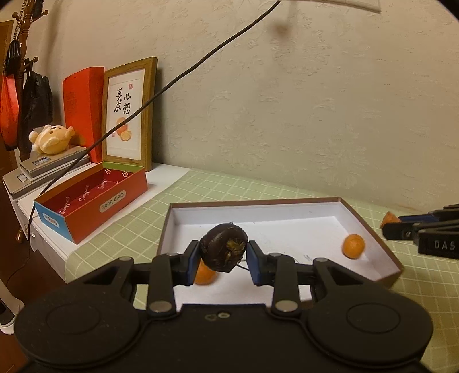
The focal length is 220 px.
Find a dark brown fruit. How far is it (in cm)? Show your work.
Position in the image: (222, 246)
Endpoints: (206, 265), (240, 227)
Apparent span = sqrt((240 - 206)**2 + (265 - 227)**2) = 51 px
Actual span ~ 3.4 cm
Depth = focal length * actual span / apparent span = 220 * 3.4 / 51 = 14.7 cm
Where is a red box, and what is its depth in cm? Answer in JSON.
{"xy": [122, 183], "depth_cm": 40.9}
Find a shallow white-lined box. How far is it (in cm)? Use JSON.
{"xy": [305, 229], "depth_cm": 36.2}
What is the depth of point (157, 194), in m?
0.48
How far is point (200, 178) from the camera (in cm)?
54.4
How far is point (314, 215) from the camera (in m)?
0.39
